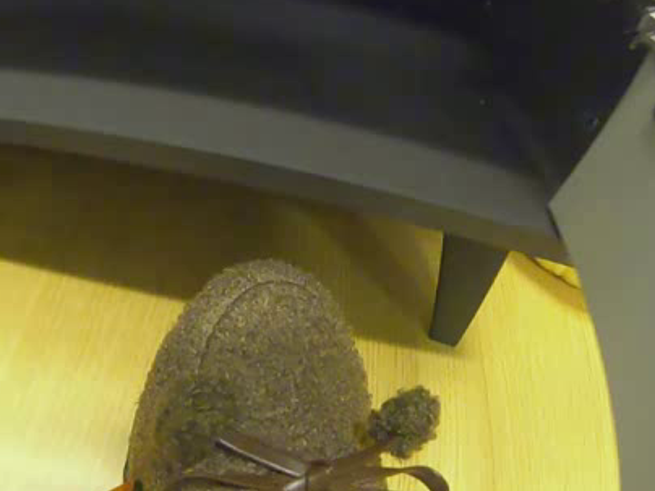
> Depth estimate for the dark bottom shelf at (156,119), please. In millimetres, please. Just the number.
195
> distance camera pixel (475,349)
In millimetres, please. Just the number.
318
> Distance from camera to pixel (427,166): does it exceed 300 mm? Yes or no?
no
